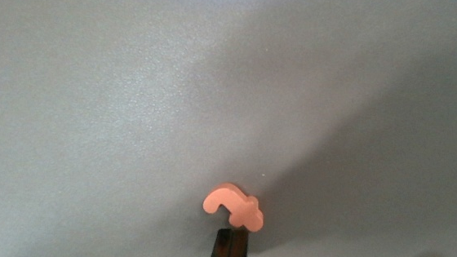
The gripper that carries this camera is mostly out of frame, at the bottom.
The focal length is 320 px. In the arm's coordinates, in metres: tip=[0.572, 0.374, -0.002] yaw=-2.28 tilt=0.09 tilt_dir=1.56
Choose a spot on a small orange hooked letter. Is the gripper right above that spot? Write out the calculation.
Small orange hooked letter: at (233, 209)
Going straight down, the gripper lands at: (235, 245)
Offset right in the picture ≈ 0.000 m
Offset up in the picture ≈ 0.024 m
Picture right, in the arm's axes = (cos(yaw), sin(yaw)) = (cos(-2.28), sin(-2.28)) = (-0.651, -0.759)
Picture up, in the arm's axes = (-sin(yaw), cos(yaw)) = (0.759, -0.651)
Move = offset right · picture right + offset up · picture up = 0.000 · (-0.651, -0.759) + 0.024 · (0.759, -0.651) = (0.018, -0.016) m
New position = tip + move = (0.572, 0.374) + (0.018, -0.016) = (0.590, 0.358) m
Length of the move = √(0.018² + (-0.016)²) = 0.024 m
Lined up (within 0.02 m)? 0.024 ≥ 0.02, so no
